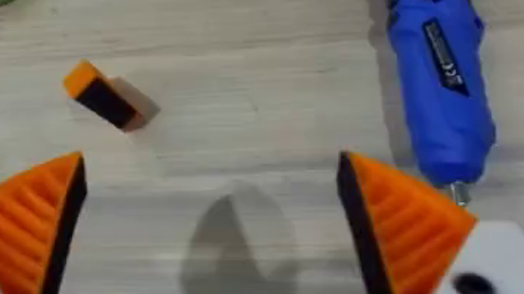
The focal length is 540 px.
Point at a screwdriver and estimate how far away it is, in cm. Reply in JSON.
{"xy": [436, 22], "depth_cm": 32.1}
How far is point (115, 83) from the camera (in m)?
0.397
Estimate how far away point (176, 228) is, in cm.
36.7
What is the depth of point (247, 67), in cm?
38.1
